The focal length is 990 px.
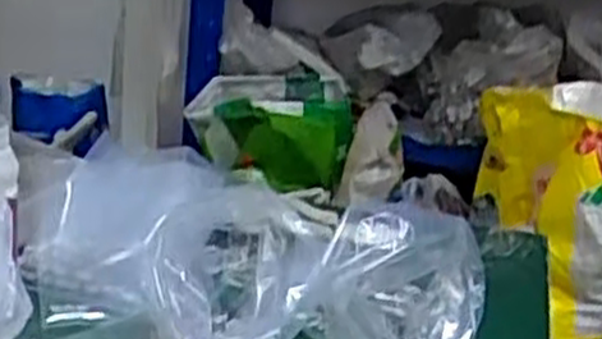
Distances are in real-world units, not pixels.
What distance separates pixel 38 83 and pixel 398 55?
36.58 inches

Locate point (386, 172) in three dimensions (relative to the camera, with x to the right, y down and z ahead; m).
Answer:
(0.161, 0.005, 1.855)

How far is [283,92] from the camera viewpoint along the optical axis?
2.059 meters

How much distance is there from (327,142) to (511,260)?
100.5cm

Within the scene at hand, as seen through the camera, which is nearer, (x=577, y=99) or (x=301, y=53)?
(x=577, y=99)

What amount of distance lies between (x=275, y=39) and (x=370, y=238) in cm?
153.1

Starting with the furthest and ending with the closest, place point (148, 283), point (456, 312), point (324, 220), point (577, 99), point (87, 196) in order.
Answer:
point (577, 99), point (324, 220), point (87, 196), point (456, 312), point (148, 283)

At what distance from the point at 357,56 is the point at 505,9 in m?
0.331

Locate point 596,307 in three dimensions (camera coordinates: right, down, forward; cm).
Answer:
(53.1, 24.8, 177.9)

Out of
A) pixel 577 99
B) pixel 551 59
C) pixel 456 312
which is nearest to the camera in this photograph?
pixel 456 312

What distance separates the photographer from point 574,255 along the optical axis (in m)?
1.754

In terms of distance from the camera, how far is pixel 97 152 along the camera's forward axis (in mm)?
980

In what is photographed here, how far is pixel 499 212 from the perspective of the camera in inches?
74.47

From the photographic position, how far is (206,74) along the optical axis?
6.874 feet

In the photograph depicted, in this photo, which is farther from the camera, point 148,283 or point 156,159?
point 156,159

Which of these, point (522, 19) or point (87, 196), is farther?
point (522, 19)

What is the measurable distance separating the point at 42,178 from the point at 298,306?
367mm

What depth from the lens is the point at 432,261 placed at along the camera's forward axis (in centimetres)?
75.1

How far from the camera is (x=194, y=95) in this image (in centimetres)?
204.8

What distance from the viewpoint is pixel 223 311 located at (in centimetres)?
81.4

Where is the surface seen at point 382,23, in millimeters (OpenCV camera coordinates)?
(174, -310, 2097)

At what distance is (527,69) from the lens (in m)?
1.965

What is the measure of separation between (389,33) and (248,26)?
12.40 inches
